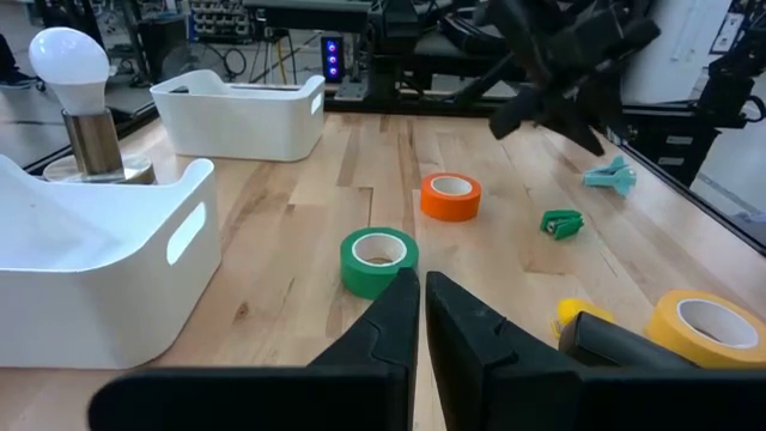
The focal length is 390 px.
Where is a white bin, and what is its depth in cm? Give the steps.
Location: (228, 120)
Endpoints: (158, 112), (322, 119)
Size in the image = √((322 − 158)² + (119 − 112)²) = 164 px
Real size ≈ 20.0 cm
Distance = focal length × real size ÷ size in the image = 390 × 20.0 ÷ 164 = 47.6 cm
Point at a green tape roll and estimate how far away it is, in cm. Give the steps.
Location: (378, 249)
Endpoints: (342, 281), (406, 234)
Size in the image = √((406 − 342)² + (281 − 234)²) = 79 px
Real size ≈ 6.5 cm
Distance = focal length × real size ÷ size in the image = 390 × 6.5 ÷ 79 = 32.1 cm
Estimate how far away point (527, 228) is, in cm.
38.3
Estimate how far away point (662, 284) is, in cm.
31.6
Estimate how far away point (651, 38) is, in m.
0.385
